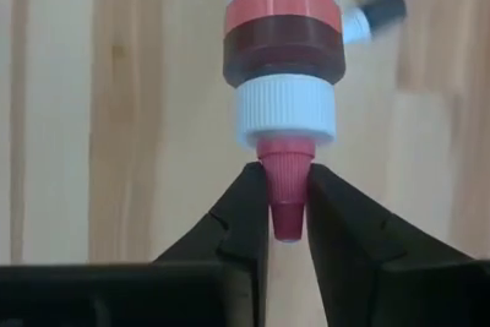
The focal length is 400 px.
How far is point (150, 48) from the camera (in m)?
0.23
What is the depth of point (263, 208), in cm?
7.8
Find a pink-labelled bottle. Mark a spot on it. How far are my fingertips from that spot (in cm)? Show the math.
Where the fingertips would meet: at (285, 177), depth ≈ 10.9 cm
Pink-labelled bottle: at (283, 20), depth ≈ 10.1 cm
Ahead = object depth − fingertip depth = 10.1 − 10.9 = -0.8 cm
Right of the fingertips ≈ -0.1 cm
Down from the fingertips ≈ -4.1 cm
Straight-line distance = √(ahead² + right² + down²) = √((-0.8)² + (-0.1)² + (-4.1)²) = 4.2 cm
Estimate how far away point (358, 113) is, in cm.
23.9
